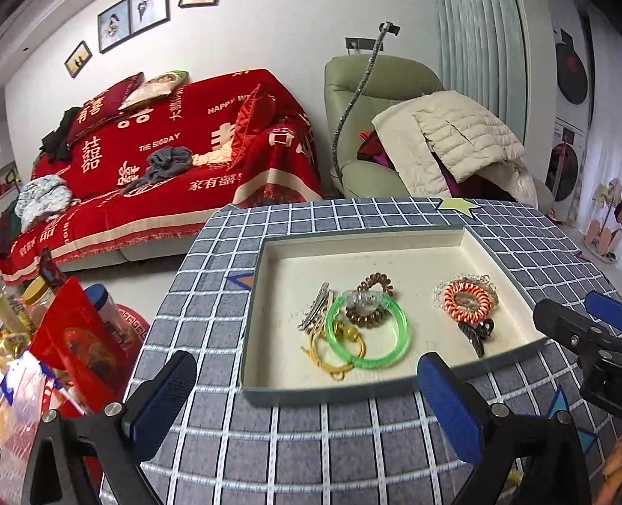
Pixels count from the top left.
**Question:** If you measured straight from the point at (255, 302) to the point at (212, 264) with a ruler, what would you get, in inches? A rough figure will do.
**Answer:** It's about 5 in.

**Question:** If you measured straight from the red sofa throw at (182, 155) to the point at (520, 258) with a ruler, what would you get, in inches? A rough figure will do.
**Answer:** It's about 58 in.

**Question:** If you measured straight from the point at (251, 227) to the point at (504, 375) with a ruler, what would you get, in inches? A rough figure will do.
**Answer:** It's about 16 in.

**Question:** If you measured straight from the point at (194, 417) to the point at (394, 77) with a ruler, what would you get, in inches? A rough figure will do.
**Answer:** It's about 60 in.

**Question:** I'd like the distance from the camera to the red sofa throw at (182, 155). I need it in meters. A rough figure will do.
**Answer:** It's about 1.24 m away.

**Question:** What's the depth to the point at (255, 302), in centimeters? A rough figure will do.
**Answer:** I'd estimate 25 cm.

